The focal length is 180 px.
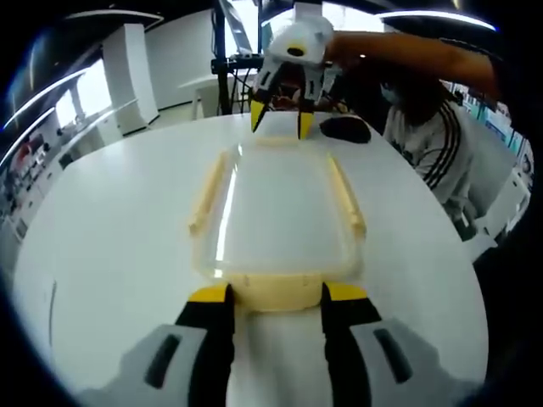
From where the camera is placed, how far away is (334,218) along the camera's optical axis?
0.162 meters

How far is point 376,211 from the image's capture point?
0.550ft

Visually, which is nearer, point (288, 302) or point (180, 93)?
point (288, 302)

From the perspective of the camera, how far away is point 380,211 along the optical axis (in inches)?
6.60

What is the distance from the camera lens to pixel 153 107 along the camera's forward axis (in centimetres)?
297.7

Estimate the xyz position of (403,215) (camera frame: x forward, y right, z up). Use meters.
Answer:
(0.162, 0.145, -0.015)

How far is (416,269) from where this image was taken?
118 mm

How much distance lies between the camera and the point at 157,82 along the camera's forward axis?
2.896 m

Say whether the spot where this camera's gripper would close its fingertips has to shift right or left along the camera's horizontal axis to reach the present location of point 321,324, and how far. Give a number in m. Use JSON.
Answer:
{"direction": "right", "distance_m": 0.035}

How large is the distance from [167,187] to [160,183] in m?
0.020

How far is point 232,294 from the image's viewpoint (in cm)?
10.5

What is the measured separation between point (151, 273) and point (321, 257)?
0.149 meters

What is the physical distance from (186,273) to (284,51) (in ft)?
0.980

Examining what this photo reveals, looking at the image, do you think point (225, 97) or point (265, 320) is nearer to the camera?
point (265, 320)

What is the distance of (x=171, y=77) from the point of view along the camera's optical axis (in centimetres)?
295.3

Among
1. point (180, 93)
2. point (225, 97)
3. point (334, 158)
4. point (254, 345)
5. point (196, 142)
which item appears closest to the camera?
point (254, 345)

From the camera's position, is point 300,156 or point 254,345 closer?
point 254,345

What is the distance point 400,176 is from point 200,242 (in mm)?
269

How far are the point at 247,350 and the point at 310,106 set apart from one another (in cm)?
28.5

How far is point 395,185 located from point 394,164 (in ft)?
0.191

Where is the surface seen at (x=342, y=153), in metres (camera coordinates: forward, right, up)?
(0.246, 0.101, 0.073)

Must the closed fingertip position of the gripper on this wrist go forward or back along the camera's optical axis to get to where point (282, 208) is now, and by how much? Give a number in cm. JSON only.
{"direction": "forward", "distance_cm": 4.8}

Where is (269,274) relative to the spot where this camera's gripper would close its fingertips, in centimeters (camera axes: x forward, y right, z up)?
(0.1, -0.1, -0.3)

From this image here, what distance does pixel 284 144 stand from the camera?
262mm

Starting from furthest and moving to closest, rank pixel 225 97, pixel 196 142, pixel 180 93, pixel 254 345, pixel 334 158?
pixel 180 93 > pixel 225 97 > pixel 196 142 > pixel 334 158 > pixel 254 345

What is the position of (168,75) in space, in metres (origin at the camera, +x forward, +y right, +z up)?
(2.877, -2.549, 3.070)

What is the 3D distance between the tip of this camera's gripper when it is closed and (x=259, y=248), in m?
0.024
